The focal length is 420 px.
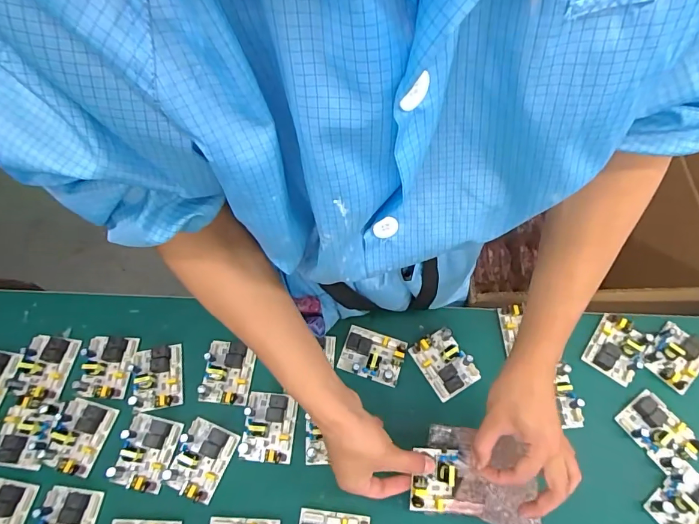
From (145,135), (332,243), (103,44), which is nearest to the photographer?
(103,44)

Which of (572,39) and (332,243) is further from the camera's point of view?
(332,243)

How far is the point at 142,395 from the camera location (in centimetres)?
53.6

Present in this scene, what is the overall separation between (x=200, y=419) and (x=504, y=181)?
0.453 m

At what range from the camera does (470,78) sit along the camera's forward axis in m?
0.250

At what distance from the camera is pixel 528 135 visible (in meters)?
0.250

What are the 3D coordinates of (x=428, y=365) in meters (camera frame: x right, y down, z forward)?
(0.104, 0.137, 0.547)

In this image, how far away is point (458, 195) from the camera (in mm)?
312

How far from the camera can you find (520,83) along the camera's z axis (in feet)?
0.751

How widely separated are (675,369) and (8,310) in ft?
3.051

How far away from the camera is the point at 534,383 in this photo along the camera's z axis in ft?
1.299

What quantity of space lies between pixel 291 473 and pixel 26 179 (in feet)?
1.337

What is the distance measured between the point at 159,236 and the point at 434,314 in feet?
1.279

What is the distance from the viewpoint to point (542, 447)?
1.255 feet

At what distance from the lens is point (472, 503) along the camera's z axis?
1.412 feet

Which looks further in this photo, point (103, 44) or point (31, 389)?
point (31, 389)

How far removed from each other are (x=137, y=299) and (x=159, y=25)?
0.519 m

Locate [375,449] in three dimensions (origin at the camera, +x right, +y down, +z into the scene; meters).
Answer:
(0.025, 0.177, 0.388)

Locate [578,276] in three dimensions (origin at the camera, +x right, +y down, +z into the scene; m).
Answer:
(0.201, 0.013, 0.366)

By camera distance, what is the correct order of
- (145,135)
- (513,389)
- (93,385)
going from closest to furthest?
(145,135)
(513,389)
(93,385)

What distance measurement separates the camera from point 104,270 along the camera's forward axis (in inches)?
63.06

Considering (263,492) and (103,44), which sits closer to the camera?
(103,44)

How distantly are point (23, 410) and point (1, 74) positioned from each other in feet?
1.516
